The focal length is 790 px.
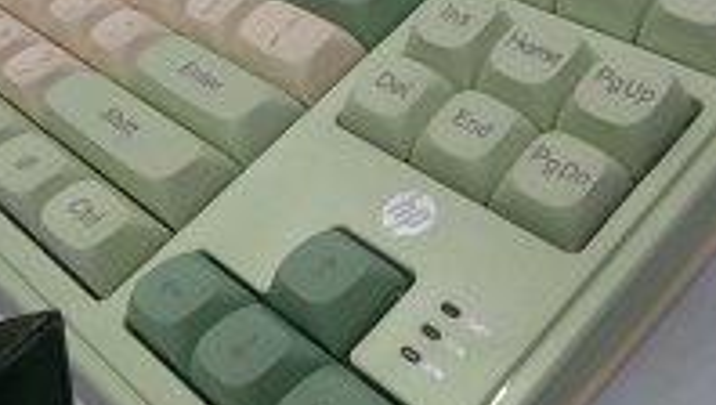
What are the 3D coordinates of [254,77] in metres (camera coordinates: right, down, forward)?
(-0.020, -0.024, 0.159)

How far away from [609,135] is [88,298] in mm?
95

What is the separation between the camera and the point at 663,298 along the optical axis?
0.14 m

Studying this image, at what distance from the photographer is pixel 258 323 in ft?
0.40

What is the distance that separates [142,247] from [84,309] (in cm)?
1.5

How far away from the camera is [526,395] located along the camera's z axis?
11.3cm

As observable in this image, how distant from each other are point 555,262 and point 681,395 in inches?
1.40

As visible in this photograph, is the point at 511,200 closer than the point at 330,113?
Yes

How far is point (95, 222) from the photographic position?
0.14 metres

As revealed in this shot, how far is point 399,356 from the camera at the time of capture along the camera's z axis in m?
0.12

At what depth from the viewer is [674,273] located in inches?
5.42

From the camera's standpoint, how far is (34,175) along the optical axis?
0.512 feet

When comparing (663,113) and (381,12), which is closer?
(663,113)

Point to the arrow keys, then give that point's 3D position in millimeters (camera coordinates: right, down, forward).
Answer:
[276,345], at (-12, 22, 119)

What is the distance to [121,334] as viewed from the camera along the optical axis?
13.4cm

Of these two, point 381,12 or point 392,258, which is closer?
point 392,258

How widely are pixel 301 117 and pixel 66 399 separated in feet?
0.26

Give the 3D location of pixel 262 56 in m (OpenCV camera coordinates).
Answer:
(-0.019, -0.029, 0.163)
